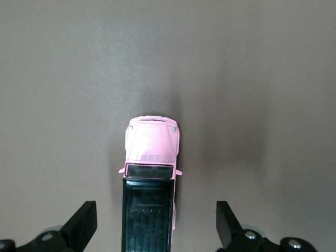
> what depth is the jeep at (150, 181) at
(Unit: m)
0.166 meters.
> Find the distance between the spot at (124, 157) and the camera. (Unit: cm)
21.4 centimeters.
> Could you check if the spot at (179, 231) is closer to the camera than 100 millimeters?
No.
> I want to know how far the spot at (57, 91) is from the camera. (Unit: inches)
8.1 inches.
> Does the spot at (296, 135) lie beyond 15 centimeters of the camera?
Yes.
